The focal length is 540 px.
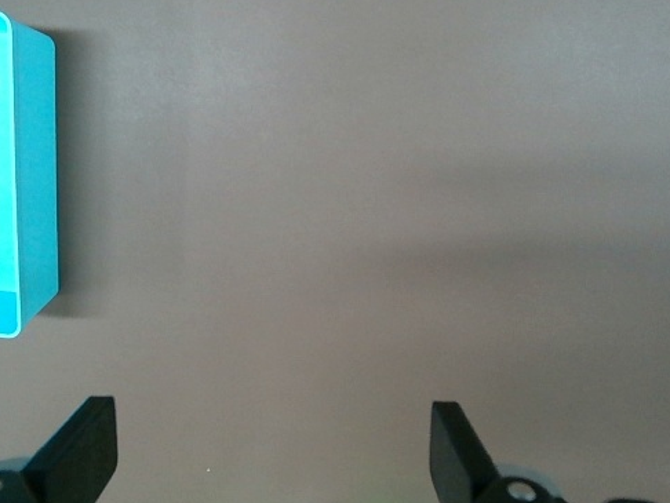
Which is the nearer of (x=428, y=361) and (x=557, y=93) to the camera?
(x=557, y=93)

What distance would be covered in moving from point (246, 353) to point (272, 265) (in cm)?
11.8

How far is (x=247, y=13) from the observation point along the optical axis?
55.5cm

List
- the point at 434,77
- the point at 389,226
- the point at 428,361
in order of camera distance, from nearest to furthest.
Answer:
the point at 434,77 → the point at 389,226 → the point at 428,361

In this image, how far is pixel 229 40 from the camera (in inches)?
22.11

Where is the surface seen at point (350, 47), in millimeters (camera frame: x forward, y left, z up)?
(566, -17, 219)

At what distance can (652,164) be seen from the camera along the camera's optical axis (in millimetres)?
603

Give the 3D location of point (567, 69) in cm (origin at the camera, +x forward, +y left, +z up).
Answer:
(57.5, -24.9, 19.6)

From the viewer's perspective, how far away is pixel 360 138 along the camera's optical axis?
1.938 feet

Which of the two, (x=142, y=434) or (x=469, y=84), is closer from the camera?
(x=469, y=84)

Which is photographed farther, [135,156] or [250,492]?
[250,492]

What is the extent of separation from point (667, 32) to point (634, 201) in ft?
0.596

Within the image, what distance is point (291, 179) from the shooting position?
602 mm

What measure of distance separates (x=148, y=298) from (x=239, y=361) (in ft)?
0.442

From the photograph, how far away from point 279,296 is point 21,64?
36.4cm

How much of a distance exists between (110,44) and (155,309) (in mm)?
307

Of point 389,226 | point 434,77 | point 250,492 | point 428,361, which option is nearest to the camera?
point 434,77

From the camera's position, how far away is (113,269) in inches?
24.68

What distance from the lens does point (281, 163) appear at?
59.6cm

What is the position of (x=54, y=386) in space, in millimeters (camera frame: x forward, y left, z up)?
(665, 356, -171)

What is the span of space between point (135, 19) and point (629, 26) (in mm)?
526

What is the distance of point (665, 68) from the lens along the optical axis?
1.890 feet

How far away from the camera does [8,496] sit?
0.333 ft
